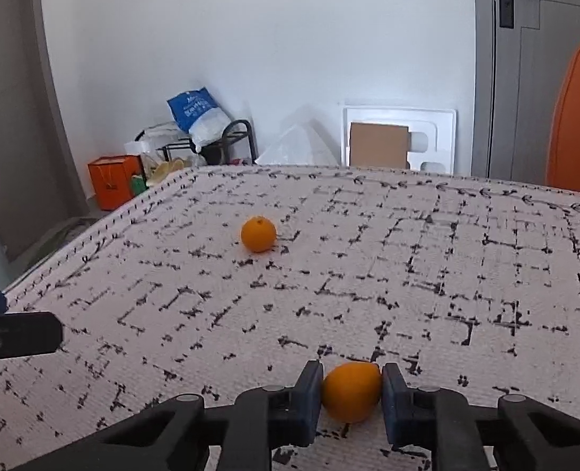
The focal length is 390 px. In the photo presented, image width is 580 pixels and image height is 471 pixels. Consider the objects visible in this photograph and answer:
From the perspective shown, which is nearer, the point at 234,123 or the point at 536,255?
the point at 536,255

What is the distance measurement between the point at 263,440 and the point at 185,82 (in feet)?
6.865

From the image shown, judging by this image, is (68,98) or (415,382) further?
(68,98)

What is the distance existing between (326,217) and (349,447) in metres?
0.197

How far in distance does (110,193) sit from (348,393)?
2.547m

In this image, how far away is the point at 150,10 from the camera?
5.784ft

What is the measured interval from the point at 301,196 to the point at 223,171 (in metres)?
0.137

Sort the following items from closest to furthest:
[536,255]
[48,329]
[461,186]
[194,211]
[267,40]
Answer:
1. [48,329]
2. [536,255]
3. [461,186]
4. [194,211]
5. [267,40]

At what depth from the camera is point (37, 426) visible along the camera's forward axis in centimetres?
16.6

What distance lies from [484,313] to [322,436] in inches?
4.23

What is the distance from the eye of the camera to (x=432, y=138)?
1469 millimetres

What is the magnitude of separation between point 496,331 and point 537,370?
1.22 inches

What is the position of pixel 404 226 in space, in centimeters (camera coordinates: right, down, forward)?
(8.1, -0.7, 27.5)

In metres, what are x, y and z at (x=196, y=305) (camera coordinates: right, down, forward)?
(-0.057, 0.041, 0.233)

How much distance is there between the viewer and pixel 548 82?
1.148 meters

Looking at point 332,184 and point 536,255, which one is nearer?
point 536,255

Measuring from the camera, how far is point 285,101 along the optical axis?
5.646 feet

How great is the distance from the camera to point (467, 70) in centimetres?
129.9

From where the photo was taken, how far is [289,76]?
1.651m

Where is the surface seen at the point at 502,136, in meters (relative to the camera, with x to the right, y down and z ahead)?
(0.795, -0.402, 1.332)

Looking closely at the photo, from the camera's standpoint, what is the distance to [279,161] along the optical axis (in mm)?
1590

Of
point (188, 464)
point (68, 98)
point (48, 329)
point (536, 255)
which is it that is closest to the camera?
point (188, 464)

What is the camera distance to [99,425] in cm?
16.5
